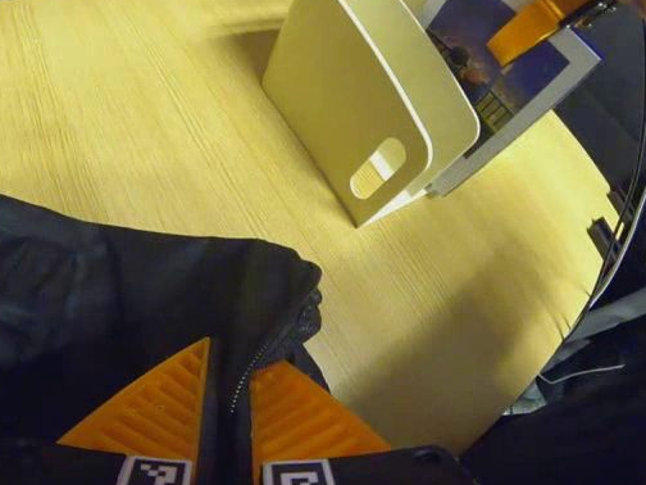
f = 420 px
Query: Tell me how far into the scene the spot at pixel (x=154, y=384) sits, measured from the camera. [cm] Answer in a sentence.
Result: The spot at pixel (x=154, y=384) has a depth from the camera of 10.9cm.
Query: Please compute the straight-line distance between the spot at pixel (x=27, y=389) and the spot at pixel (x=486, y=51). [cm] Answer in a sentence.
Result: Measured in 3D, the distance from the spot at pixel (x=27, y=389) to the spot at pixel (x=486, y=51) is 50.7cm.
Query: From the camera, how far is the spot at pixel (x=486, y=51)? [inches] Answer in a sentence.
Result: The estimated depth of the spot at pixel (x=486, y=51) from the camera is 13.3in.
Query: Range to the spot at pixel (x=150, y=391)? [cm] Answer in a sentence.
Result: The spot at pixel (x=150, y=391) has a depth from the camera of 10.4cm.
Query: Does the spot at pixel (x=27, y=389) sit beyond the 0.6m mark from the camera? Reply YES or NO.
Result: NO
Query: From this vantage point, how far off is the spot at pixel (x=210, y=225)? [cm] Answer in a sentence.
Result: The spot at pixel (x=210, y=225) lies at roughly 35.5cm from the camera.
